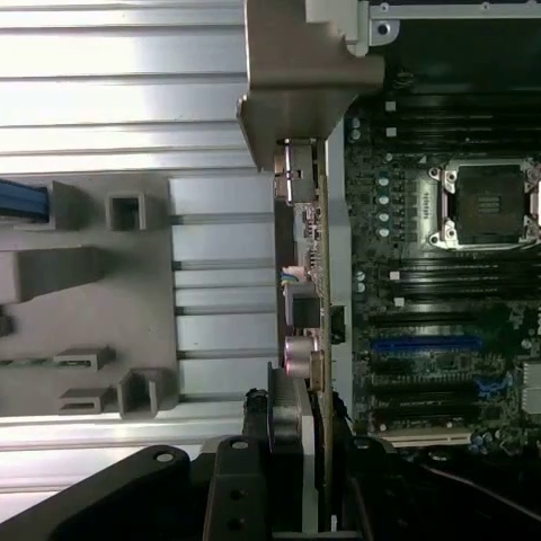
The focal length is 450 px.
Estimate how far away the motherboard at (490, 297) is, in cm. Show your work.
Actual size ≈ 30.6 cm
Endpoints: (490, 95), (490, 452)
Apparent size = 452 - 95 = 357 px
Distance from the camera = focal length · actual size / apparent size = 450 · 30.6 / 357 = 38.6 cm
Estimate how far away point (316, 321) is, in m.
0.125
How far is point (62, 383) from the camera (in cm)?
38.5
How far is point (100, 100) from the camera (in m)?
0.374
